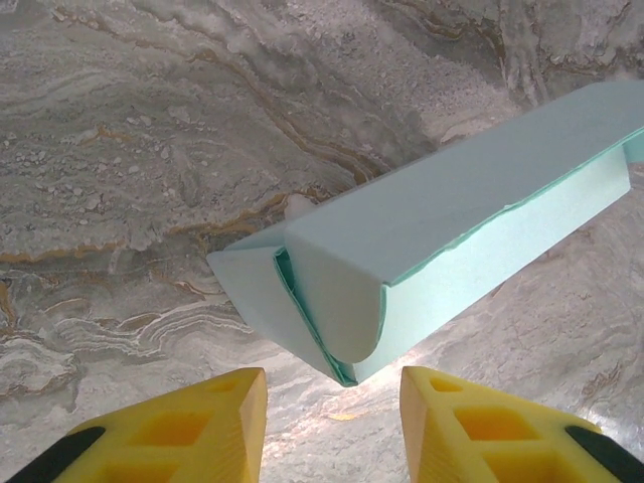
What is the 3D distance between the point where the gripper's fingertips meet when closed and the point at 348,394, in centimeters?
13.0

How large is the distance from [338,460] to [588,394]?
0.208 meters

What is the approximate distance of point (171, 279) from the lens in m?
0.182

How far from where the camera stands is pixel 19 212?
6.30 inches

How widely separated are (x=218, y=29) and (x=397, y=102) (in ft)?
0.361

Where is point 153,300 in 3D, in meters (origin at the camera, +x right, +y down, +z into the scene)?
(-0.079, 0.026, 0.178)

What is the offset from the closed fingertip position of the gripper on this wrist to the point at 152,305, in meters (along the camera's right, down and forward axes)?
(-0.080, -0.006, 0.085)

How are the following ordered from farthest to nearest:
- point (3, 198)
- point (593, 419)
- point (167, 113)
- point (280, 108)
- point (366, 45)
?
1. point (593, 419)
2. point (366, 45)
3. point (280, 108)
4. point (167, 113)
5. point (3, 198)

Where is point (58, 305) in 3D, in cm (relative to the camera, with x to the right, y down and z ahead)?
(-11.2, 2.6, 16.3)

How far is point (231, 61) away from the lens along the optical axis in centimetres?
20.2

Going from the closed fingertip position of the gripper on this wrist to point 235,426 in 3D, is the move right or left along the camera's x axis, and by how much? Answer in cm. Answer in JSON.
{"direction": "left", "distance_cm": 1.7}

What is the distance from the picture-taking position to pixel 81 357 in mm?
165

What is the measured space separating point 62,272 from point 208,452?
0.143 m

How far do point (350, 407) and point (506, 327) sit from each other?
0.124 meters

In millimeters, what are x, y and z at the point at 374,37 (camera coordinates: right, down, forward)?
(29, -125, 239)

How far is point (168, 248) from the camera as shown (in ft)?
0.599

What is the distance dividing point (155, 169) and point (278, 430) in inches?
5.51

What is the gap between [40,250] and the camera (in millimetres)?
162

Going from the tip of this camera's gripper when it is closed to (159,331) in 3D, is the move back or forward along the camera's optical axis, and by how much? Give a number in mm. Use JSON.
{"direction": "forward", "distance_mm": 85}

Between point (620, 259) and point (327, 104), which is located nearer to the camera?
point (327, 104)

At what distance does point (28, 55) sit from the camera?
0.166 meters

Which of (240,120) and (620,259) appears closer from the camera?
(240,120)

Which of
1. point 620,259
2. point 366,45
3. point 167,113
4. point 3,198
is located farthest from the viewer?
point 620,259

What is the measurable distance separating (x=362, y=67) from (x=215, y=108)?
93mm

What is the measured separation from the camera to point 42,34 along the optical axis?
0.168 metres

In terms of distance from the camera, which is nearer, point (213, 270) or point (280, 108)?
point (213, 270)

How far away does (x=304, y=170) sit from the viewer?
0.700 ft
